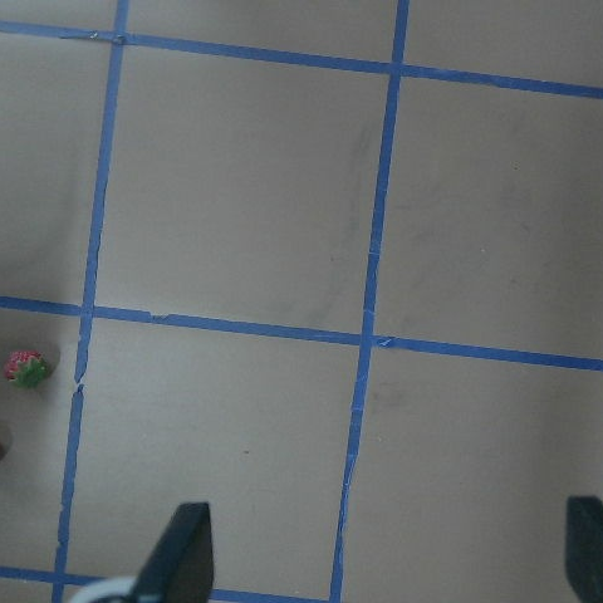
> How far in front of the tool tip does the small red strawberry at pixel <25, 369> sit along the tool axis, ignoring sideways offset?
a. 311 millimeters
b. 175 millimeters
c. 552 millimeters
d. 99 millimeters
a
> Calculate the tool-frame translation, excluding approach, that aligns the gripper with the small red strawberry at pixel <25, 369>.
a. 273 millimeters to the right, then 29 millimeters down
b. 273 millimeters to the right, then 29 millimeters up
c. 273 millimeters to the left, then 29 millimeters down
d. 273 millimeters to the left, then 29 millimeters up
c
